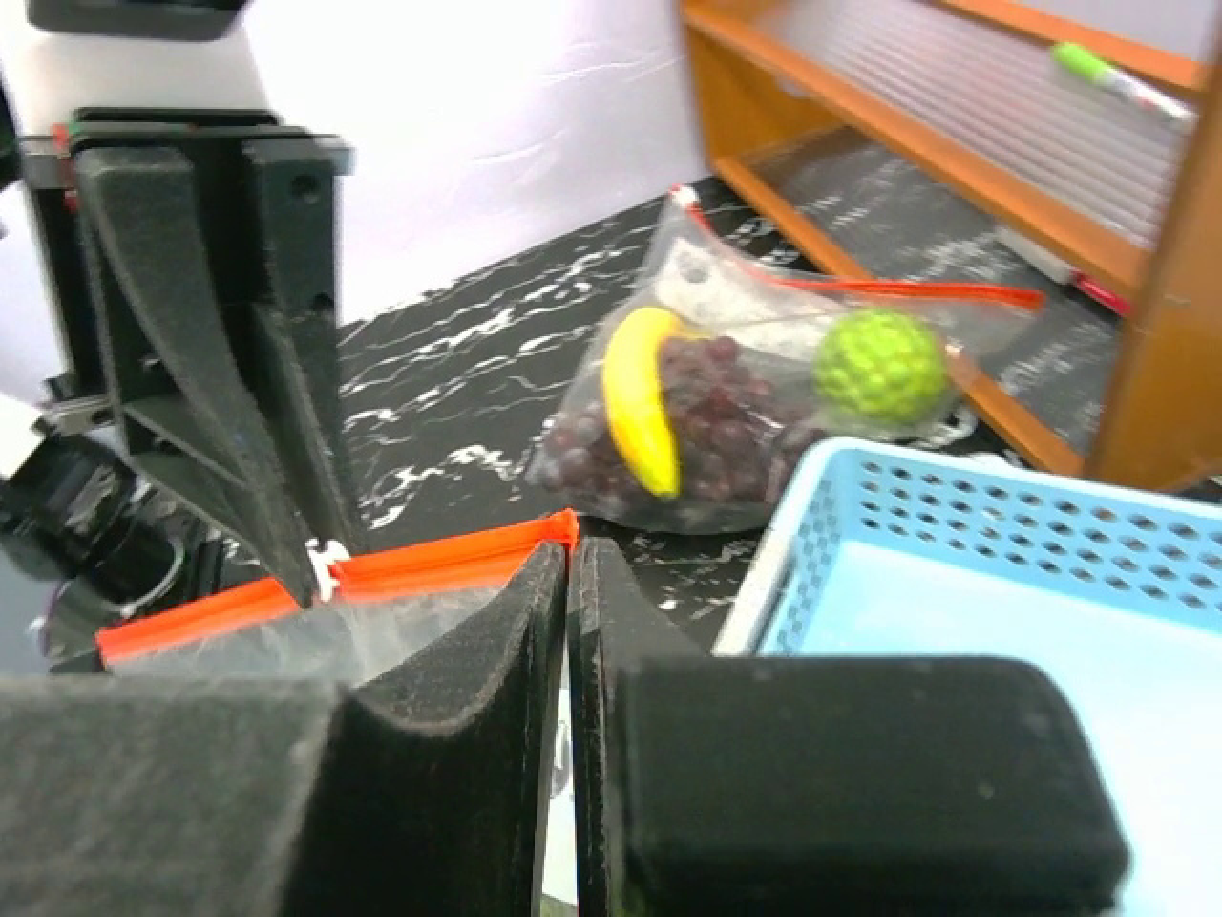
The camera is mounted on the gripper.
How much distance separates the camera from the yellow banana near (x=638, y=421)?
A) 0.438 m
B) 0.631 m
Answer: A
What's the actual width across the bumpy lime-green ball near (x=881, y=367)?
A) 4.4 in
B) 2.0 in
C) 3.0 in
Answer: C
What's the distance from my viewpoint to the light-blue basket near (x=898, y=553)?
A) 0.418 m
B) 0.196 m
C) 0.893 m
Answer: A
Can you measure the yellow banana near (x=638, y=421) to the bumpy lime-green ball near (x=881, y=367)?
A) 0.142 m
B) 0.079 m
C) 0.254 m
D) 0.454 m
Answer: A
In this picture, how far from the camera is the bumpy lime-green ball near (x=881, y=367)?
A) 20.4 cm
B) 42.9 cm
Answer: B
